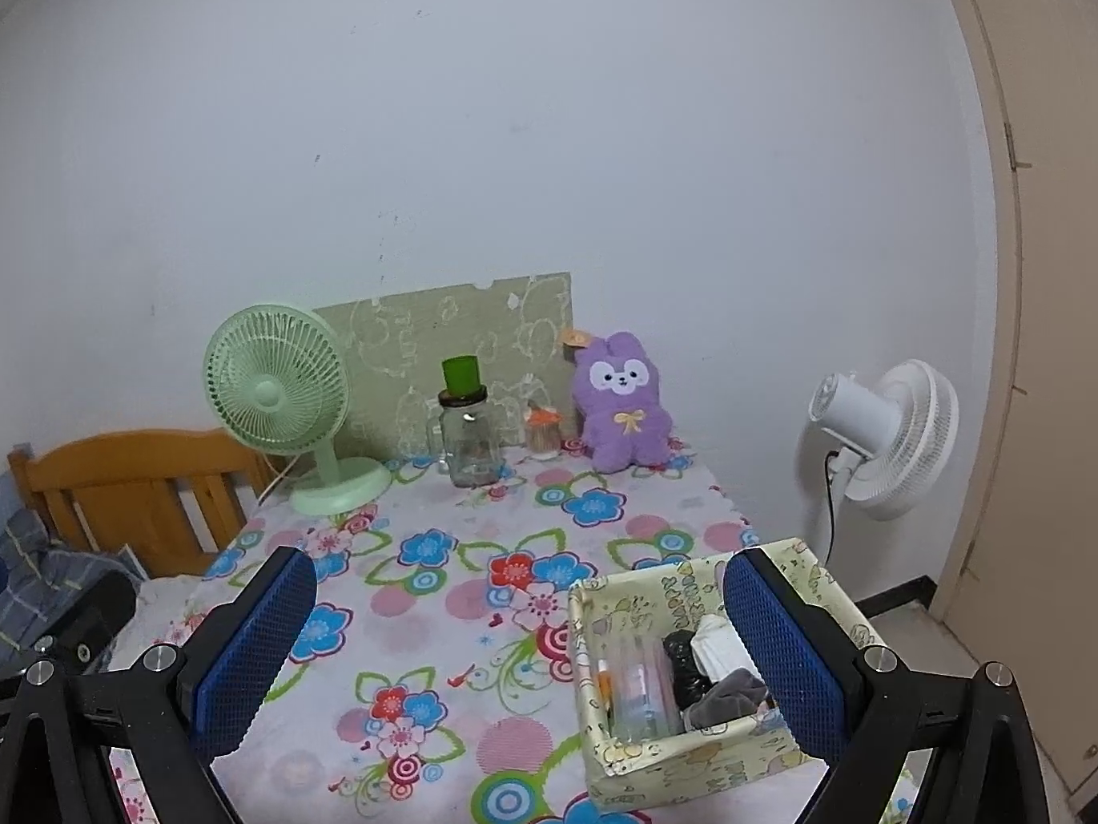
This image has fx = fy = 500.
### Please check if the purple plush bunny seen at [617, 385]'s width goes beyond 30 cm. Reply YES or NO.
NO

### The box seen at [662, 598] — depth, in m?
Approximately 0.345 m.

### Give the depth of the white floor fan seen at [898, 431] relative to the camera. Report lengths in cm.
Somewhere near 63.3 cm.

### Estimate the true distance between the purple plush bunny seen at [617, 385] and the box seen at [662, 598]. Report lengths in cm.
Looks like 41.2 cm.

